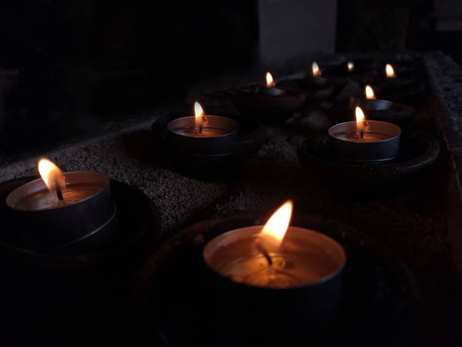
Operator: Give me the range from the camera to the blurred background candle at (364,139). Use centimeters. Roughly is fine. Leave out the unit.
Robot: 30
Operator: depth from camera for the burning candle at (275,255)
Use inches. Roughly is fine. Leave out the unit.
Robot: 8
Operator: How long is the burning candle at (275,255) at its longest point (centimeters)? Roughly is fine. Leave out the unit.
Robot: 5
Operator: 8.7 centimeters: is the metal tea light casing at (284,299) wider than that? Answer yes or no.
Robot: No
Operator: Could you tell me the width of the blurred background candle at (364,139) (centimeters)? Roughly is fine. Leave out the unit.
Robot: 3
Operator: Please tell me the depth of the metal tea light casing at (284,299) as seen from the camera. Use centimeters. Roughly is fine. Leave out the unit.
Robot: 16
